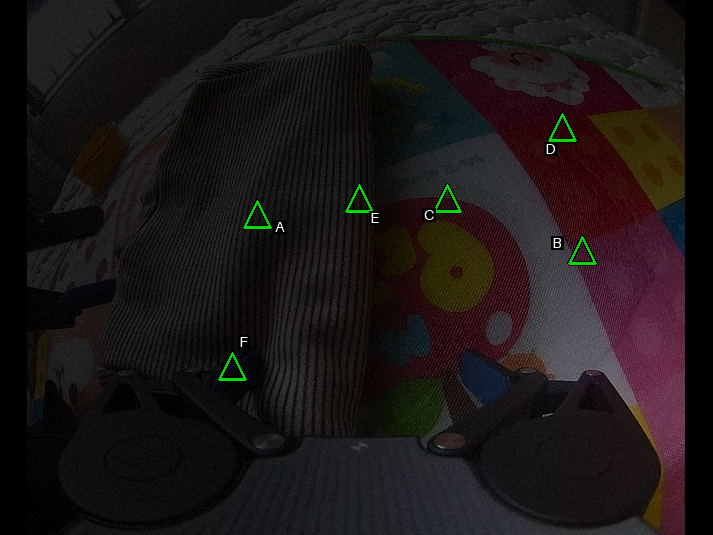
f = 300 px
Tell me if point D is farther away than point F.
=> Yes.
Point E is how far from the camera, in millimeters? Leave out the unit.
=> 163
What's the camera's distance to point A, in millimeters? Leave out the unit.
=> 162
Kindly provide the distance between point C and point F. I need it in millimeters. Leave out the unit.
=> 149
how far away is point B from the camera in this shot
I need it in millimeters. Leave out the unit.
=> 143
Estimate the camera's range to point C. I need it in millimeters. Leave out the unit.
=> 178
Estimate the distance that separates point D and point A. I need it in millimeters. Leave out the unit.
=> 229
